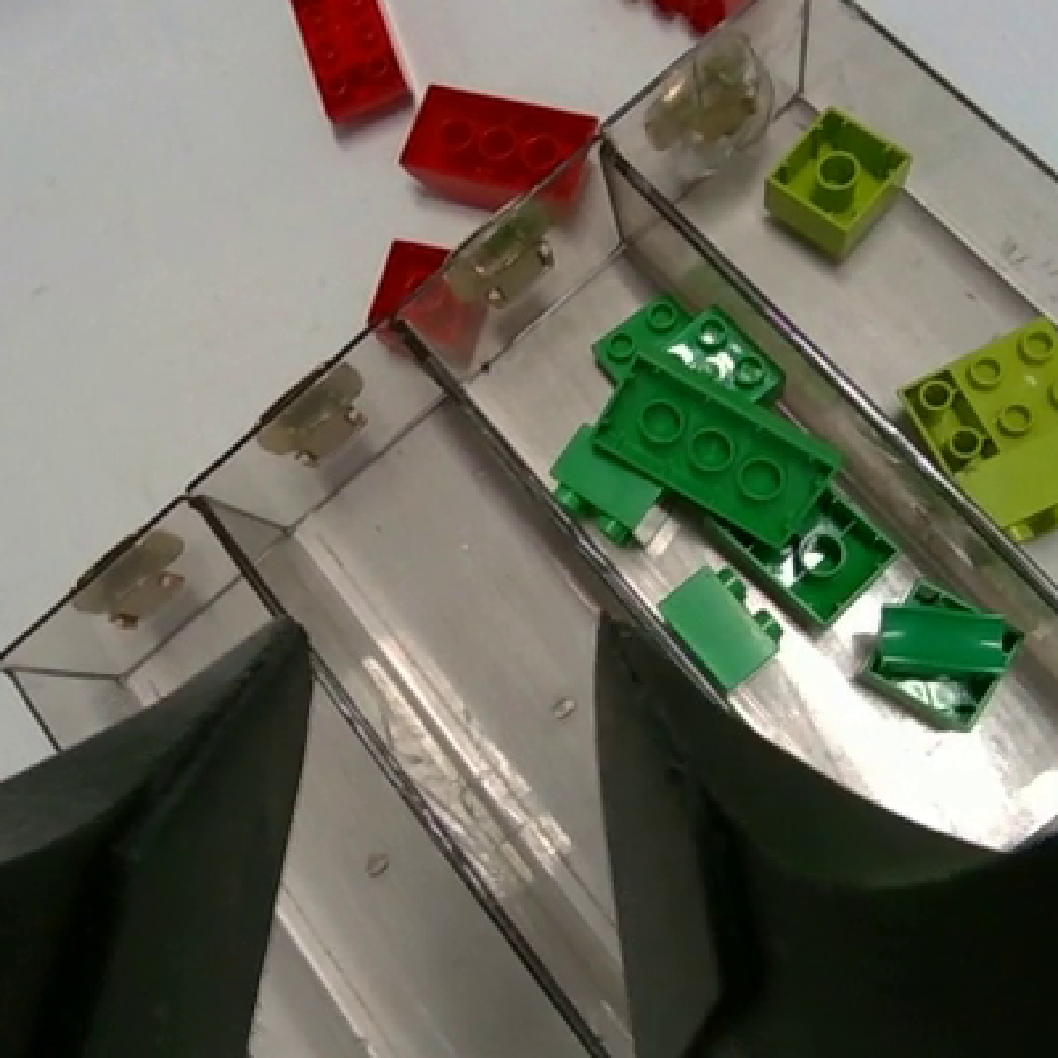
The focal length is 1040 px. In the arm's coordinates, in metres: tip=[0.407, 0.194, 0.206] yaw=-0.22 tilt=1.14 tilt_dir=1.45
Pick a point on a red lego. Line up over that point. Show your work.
Red lego: pixel (350, 51)
Going straight down, the gripper lands at: (600, 722)
Error right in the picture ≈ -0.086 m
Error up in the picture ≈ 0.241 m
Picture right, in the arm's axes = (cos(yaw), sin(yaw)) = (cos(-0.22), sin(-0.22)) = (0.976, -0.218)
Picture up, in the arm's axes = (-sin(yaw), cos(yaw)) = (0.218, 0.976)
Move = error right × picture right + error up × picture up = -0.086 × (0.976, -0.218) + 0.241 × (0.218, 0.976) = (-0.031, 0.254) m
Target = tip + move = (0.407, 0.194) + (-0.031, 0.254) = (0.376, 0.448) m
Distance to move = √((-0.031)² + 0.254²) = 0.256 m
Already lined up (within 0.02 m)? 0.256 ≥ 0.02, so no
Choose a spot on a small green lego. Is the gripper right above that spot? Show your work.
Small green lego: pixel (839, 181)
Going straight down, the gripper lands at: (600, 722)
Error right in the picture ≈ 0.082 m
Error up in the picture ≈ 0.170 m
Picture right, in the arm's axes = (cos(yaw), sin(yaw)) = (cos(-0.22), sin(-0.22)) = (0.976, -0.218)
Picture up, in the arm's axes = (-sin(yaw), cos(yaw)) = (0.218, 0.976)
Move = error right × picture right + error up × picture up = 0.082 × (0.976, -0.218) + 0.170 × (0.218, 0.976) = (0.117, 0.148) m
Target = tip + move = (0.407, 0.194) + (0.117, 0.148) = (0.524, 0.342) m
Distance to move = √(0.117² + 0.148²) = 0.189 m
Lined up (within 0.02 m)? 0.189 ≥ 0.02, so no
